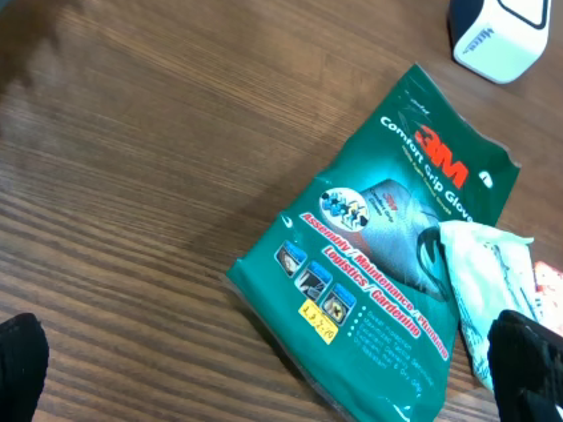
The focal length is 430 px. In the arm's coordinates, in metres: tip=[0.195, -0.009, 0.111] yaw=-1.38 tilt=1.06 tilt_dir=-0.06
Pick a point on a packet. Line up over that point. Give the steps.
Packet: at (341, 280)
Spot straight below the gripper: (148, 393)
Offset right in the image ≈ 0.088 m
Offset up in the image ≈ 0.057 m
Image right, in the arm's axes = (cos(yaw), sin(yaw)) = (cos(-1.38), sin(-1.38)) = (0.190, -0.982)
Image up, in the arm's axes = (-sin(yaw), cos(yaw)) = (0.982, 0.190)
Move = offset right · image right + offset up · image up = 0.088 · (0.190, -0.982) + 0.057 · (0.982, 0.190) = (0.073, -0.076) m
Goal = tip + move = (0.195, -0.009) + (0.073, -0.076) = (0.268, -0.085) m
Distance to move = √(0.073² + (-0.076)²) = 0.105 m
Lined up before moving (within 0.02 m)? 0.105 ≥ 0.02, so no
